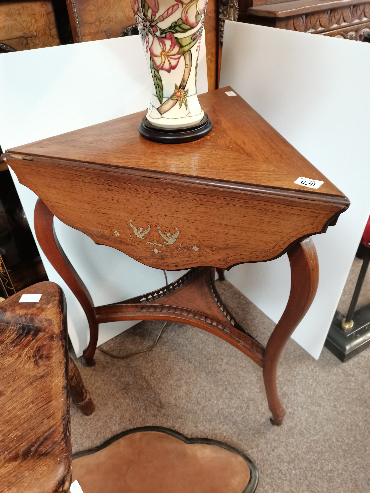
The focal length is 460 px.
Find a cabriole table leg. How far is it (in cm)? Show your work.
Pixel: (290, 316)
Endpoints: (271, 420), (309, 238)
Apparent size = sqrt((309 - 271)^2 + (420 - 238)^2) = 186 px
Real size: about 45.0 cm
Depth = focal length * real size / apparent size = 460 * 45.0 / 186 = 111.3 cm
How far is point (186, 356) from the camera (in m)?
1.67
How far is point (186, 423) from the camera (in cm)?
145.3
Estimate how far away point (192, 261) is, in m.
1.08
